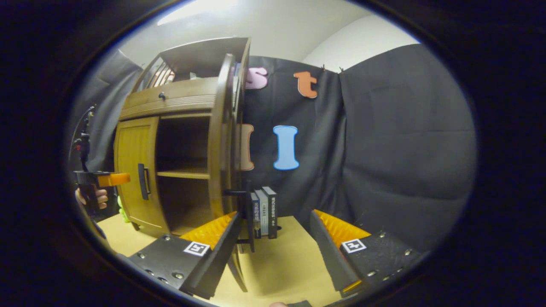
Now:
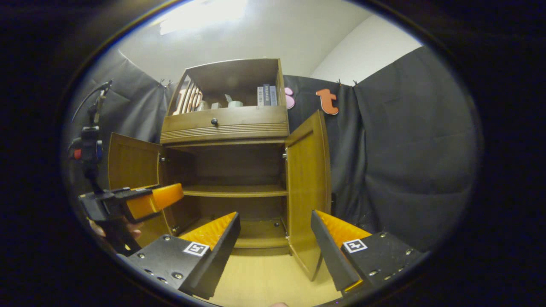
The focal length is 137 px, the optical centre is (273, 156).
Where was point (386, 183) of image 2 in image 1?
[366, 179]
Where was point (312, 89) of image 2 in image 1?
[290, 70]
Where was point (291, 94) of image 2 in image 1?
[264, 74]
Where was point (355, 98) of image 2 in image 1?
[339, 85]
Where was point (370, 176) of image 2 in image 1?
[349, 169]
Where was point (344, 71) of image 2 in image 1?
[333, 59]
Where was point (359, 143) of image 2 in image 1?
[338, 131]
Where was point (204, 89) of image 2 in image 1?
[176, 70]
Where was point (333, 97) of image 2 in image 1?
[313, 80]
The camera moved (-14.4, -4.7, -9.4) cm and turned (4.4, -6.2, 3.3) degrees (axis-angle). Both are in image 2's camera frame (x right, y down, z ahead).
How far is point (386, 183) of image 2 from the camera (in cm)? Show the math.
In image 1: (366, 179)
Lens distortion: too large to triangulate
Depth by eye ~ 72.1 cm
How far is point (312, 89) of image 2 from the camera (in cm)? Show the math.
In image 1: (290, 70)
Lens distortion: too large to triangulate
Depth by eye ~ 100.4 cm
